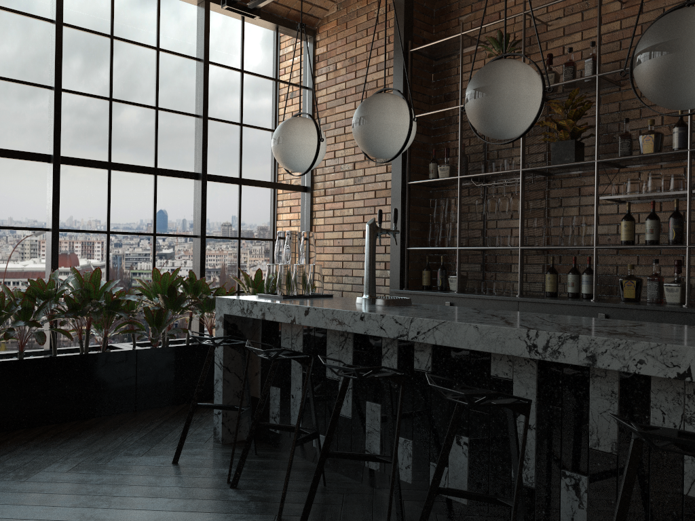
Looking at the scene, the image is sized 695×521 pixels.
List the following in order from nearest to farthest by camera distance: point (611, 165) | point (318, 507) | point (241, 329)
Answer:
point (318, 507), point (241, 329), point (611, 165)

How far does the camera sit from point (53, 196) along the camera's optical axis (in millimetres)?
4499

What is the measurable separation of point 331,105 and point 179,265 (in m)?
2.16

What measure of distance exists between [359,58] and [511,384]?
408cm

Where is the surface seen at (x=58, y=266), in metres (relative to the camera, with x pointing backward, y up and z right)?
(-4.61, -0.04, -2.21)

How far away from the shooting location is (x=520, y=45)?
4839mm

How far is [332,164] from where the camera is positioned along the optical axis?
5923 mm

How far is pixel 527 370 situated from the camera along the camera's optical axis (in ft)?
7.74

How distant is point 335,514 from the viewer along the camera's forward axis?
2682 mm

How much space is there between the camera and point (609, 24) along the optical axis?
14.1ft

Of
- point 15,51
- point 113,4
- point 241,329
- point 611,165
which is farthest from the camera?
point 113,4

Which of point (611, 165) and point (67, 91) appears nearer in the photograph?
point (611, 165)

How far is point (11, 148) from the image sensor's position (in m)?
4.38

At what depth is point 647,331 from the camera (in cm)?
213

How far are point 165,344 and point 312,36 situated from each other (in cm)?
344

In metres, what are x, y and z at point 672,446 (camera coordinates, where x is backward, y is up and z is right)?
(-1.96, -0.61, 1.06)

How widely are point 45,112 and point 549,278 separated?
3947mm

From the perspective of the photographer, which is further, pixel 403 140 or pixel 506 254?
pixel 506 254

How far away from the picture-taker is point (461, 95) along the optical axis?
15.8 feet

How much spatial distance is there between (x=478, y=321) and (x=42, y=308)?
305 centimetres

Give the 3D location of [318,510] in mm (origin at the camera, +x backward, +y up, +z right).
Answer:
(-2724, -1132, -131)

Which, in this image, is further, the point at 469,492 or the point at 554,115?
the point at 554,115

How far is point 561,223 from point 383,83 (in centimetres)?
214
